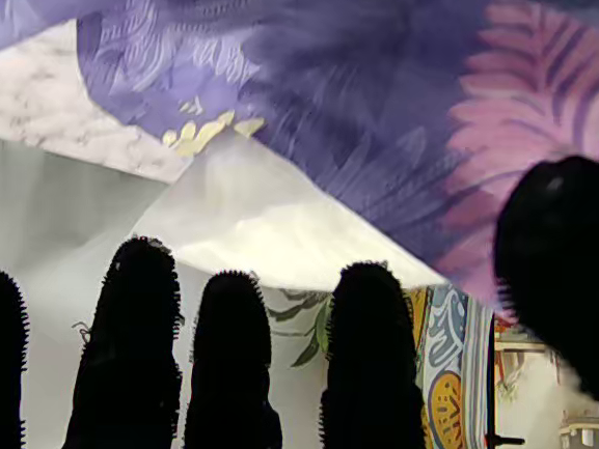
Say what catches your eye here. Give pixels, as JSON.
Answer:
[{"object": "pillowcase", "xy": [496, 35]}]

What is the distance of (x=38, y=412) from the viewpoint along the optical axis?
63.6cm

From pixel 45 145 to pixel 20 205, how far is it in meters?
0.211

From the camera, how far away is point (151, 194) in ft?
2.482

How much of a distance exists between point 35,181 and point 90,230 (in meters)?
0.099

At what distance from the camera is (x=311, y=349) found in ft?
3.386

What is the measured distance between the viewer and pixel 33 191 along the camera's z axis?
645mm

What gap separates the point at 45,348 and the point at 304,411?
48.6 centimetres

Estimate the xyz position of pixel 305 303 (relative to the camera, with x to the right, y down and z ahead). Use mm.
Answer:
(7, 141, 1039)

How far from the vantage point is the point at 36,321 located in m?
0.655

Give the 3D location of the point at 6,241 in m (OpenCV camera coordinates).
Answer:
(-0.332, 0.019, 0.604)

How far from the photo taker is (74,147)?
1.492ft

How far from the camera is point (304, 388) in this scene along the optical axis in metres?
1.001

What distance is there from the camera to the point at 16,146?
1.977 ft
